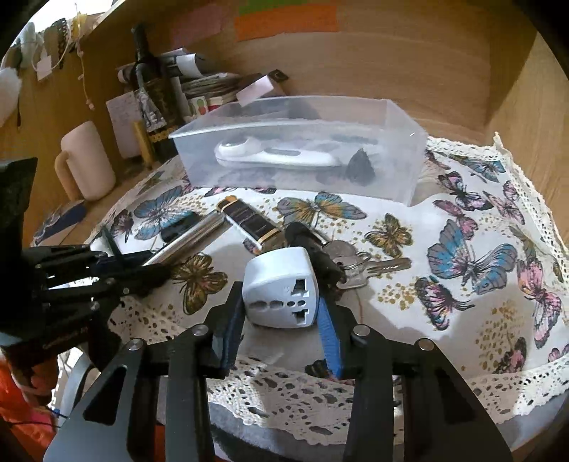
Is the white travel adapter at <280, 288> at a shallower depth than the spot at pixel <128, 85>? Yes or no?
yes
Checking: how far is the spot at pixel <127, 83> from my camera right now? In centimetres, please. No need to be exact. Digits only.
31
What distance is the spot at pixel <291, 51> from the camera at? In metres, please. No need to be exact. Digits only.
0.31
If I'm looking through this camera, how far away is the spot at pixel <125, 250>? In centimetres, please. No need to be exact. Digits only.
19
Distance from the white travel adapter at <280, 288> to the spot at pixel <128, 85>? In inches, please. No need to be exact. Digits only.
21
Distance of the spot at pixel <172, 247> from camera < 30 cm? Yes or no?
yes
